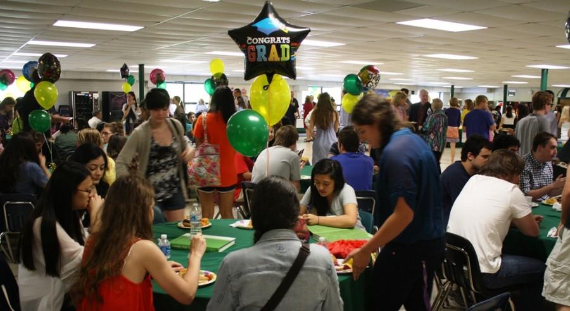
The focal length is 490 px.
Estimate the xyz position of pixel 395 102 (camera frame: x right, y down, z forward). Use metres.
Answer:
(1.80, -0.86, 8.02)

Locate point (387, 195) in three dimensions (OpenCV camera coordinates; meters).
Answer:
(0.46, 0.18, 2.23)

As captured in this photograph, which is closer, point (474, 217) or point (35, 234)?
point (35, 234)

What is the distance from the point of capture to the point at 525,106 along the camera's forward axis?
9.19 m

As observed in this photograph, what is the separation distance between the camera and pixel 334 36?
8070 millimetres

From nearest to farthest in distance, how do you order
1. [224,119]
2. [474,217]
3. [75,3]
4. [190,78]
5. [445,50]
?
[474,217] < [224,119] < [75,3] < [445,50] < [190,78]

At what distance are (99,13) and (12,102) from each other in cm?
416

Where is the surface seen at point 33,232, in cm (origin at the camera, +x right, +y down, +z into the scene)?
(-113, 34, 220)

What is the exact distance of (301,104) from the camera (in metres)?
26.2

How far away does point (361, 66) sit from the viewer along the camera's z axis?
1492 cm

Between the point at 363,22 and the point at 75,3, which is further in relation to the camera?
the point at 363,22

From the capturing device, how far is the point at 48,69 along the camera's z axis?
713cm

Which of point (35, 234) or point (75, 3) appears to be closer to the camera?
point (35, 234)

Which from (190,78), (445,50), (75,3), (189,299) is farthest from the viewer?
(190,78)

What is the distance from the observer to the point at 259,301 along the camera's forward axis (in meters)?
1.63

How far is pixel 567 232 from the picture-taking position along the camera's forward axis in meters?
2.71

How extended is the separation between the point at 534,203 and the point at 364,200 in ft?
4.30

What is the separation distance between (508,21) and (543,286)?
4549mm

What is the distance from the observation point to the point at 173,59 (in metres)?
12.9

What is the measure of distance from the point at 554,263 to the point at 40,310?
271cm

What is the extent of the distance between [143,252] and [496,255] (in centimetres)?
216

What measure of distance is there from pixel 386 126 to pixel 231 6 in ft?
12.6

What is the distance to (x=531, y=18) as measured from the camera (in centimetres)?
625
